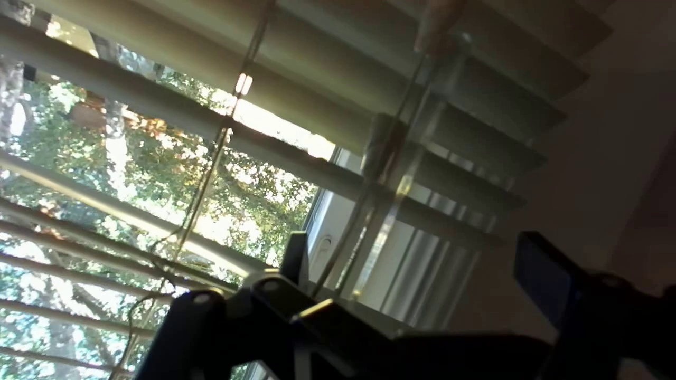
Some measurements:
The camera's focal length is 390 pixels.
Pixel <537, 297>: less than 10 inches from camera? Yes.
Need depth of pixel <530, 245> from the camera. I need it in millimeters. Around 147 millimeters.
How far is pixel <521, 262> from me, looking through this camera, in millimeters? Around 155 millimeters.
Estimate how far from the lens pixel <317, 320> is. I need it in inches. Around 3.6 inches.
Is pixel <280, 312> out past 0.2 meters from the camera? No.
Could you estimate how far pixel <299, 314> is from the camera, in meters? Around 0.094 meters.
